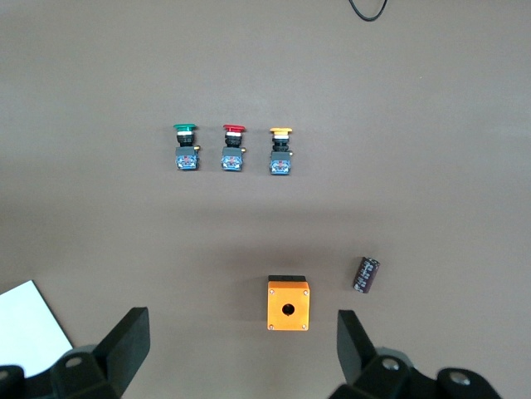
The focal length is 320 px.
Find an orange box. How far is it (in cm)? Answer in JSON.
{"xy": [288, 291], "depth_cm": 55.6}
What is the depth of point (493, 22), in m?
0.551
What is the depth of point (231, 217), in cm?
60.0
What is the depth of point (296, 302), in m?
0.558
